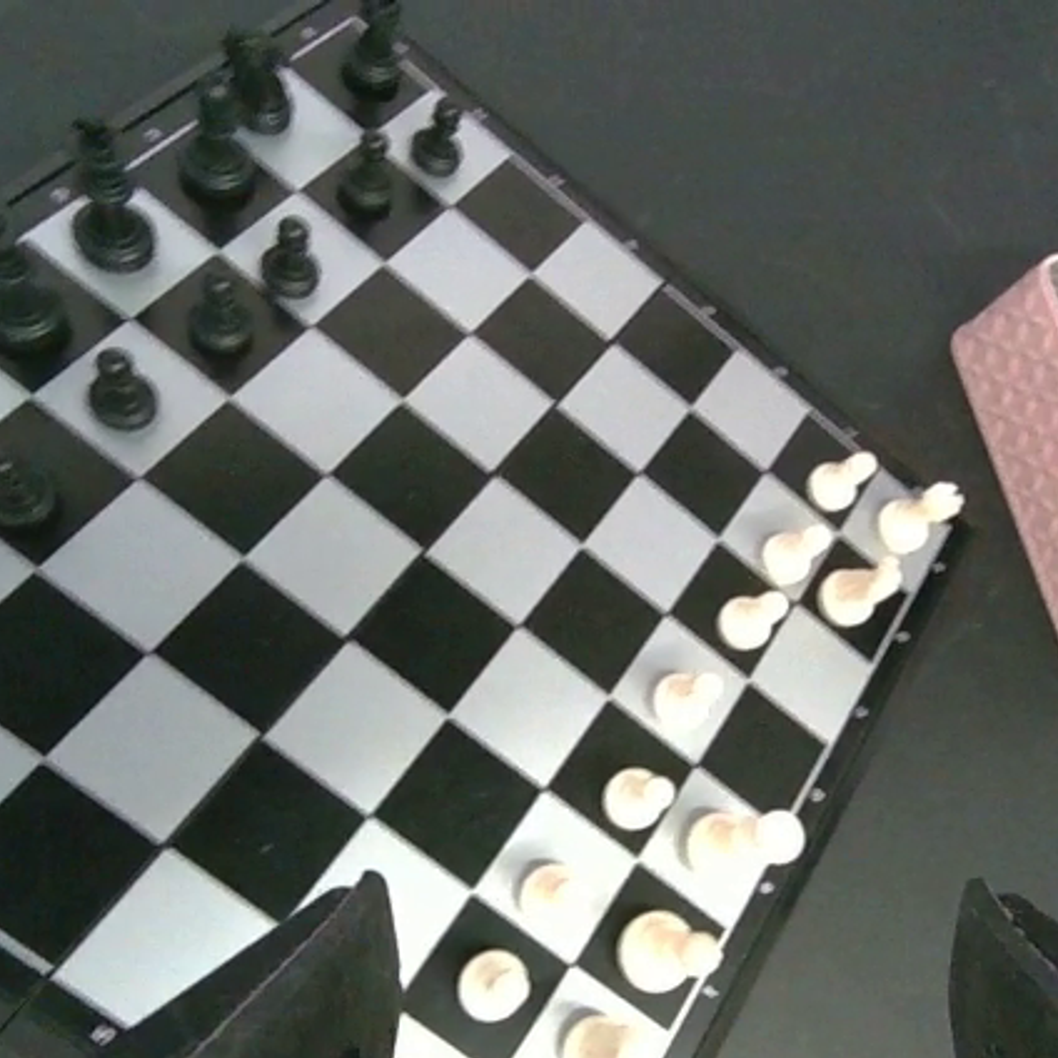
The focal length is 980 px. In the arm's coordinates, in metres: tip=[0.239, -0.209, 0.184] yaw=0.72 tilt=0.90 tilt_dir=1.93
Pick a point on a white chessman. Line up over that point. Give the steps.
White chessman: at (664, 954)
Going straight down, the gripper lands at: (412, 965)
Offset right in the image: about 0.059 m
Offset up in the image: about 0.004 m
Image right, in the arm's axes = (cos(yaw), sin(yaw)) = (cos(0.72), sin(0.72)) = (0.752, 0.659)
Image up, in the arm's axes = (-sin(yaw), cos(yaw)) = (-0.659, 0.752)
Move = offset right * image right + offset up * image up = 0.059 * (0.752, 0.659) + 0.004 * (-0.659, 0.752) = (0.042, 0.042) m
New position = tip + move = (0.239, -0.209) + (0.042, 0.042) = (0.281, -0.167) m
Distance to move = sqrt(0.042^2 + 0.042^2) = 0.059 m
Already lined up (within 0.02 m)? 0.059 >= 0.02, so no
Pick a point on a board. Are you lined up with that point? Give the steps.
Board: at (338, 622)
Going straight down, the gripper lands at: (412, 965)
Offset right in the image: about -0.028 m
Offset up in the image: about 0.082 m
Image right, in the arm's axes = (cos(yaw), sin(yaw)) = (cos(0.72), sin(0.72)) = (0.752, 0.659)
Image up, in the arm's axes = (-sin(yaw), cos(yaw)) = (-0.659, 0.752)
Move = offset right * image right + offset up * image up = -0.028 * (0.752, 0.659) + 0.082 * (-0.659, 0.752) = (-0.075, 0.043) m
New position = tip + move = (0.239, -0.209) + (-0.075, 0.043) = (0.164, -0.166) m
Distance to move = sqrt((-0.075)^2 + 0.043^2) = 0.086 m
Lined up (within 0.02 m)? 0.086 >= 0.02, so no
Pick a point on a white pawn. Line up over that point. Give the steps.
White pawn: at (837, 480)
Going straight down, the gripper lands at: (412, 965)
Offset right in the image: about 0.117 m
Offset up in the image: about 0.150 m
Image right, in the arm's axes = (cos(yaw), sin(yaw)) = (cos(0.72), sin(0.72)) = (0.752, 0.659)
Image up, in the arm's axes = (-sin(yaw), cos(yaw)) = (-0.659, 0.752)
Move = offset right * image right + offset up * image up = 0.117 * (0.752, 0.659) + 0.150 * (-0.659, 0.752) = (-0.011, 0.190) m
New position = tip + move = (0.239, -0.209) + (-0.011, 0.190) = (0.228, -0.019) m
Distance to move = sqrt((-0.011)^2 + 0.190^2) = 0.190 m
Already lined up (within 0.02 m)? 0.190 >= 0.02, so no
